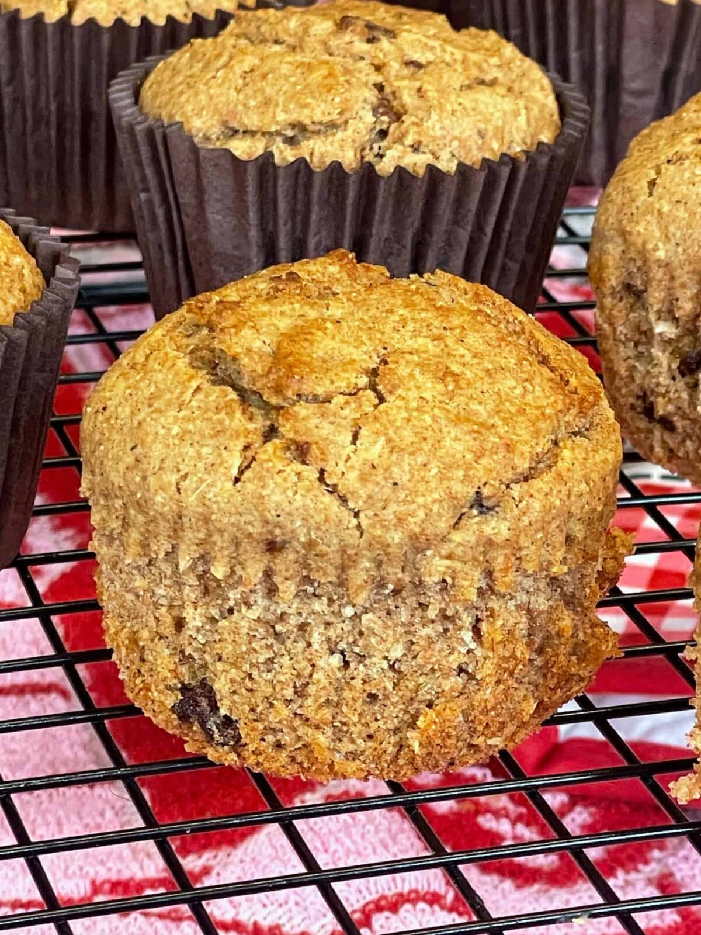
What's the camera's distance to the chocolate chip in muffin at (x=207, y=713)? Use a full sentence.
The distance from the camera to the chocolate chip in muffin at (x=207, y=713) is 0.264 meters.
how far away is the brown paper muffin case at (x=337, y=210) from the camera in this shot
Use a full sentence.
The estimated depth of the brown paper muffin case at (x=337, y=210) from the camera is 0.314 meters.
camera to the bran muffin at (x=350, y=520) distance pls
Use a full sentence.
Along the camera's viewing axis, the bran muffin at (x=350, y=520) is 0.244 meters out.
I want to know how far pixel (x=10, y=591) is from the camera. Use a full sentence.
Relative to the camera, pixel (x=10, y=591) sits at a depth of 0.325 meters.
